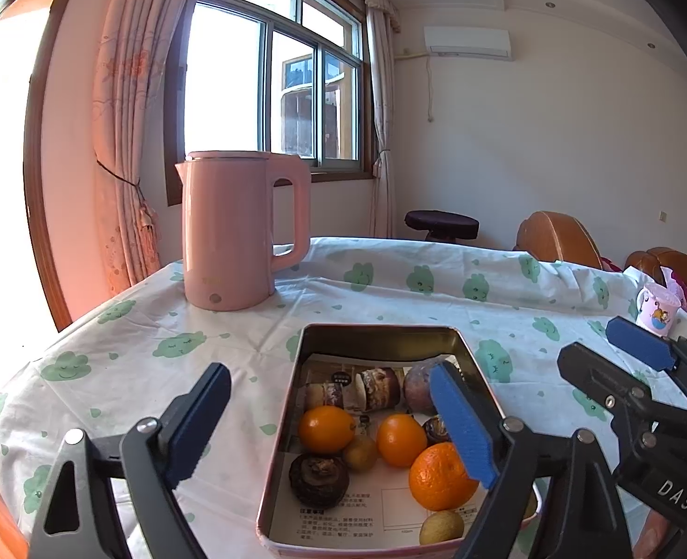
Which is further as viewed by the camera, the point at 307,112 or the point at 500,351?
the point at 307,112

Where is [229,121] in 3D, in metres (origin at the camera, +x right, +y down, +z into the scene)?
(-0.537, -0.771, 1.145)

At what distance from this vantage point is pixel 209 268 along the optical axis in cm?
34.7

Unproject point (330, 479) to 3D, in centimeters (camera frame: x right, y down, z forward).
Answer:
(-0.6, 11.7, 13.7)

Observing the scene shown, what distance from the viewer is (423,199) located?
2481 millimetres

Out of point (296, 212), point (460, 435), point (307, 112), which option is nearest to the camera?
point (460, 435)

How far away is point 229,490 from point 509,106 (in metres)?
2.799

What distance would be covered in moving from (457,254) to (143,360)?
477 mm

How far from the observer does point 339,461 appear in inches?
5.91

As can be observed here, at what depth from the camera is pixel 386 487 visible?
0.493ft

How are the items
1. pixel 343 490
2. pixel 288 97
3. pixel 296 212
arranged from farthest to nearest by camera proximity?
pixel 288 97 → pixel 296 212 → pixel 343 490

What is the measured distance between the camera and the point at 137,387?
208mm

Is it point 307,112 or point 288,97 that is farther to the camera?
point 307,112

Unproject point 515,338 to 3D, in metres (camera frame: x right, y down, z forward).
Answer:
(0.224, 0.073, 0.315)

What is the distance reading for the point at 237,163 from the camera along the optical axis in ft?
1.029

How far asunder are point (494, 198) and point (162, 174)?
2.416m

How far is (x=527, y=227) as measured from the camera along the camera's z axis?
1648mm

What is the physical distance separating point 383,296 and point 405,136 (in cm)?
242.4

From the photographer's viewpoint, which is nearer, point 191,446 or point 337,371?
point 191,446

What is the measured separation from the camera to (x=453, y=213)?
2.242m

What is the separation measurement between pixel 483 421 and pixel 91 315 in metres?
0.432

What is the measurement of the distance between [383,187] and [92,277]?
215.0 cm

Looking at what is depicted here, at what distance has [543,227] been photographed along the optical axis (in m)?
1.321
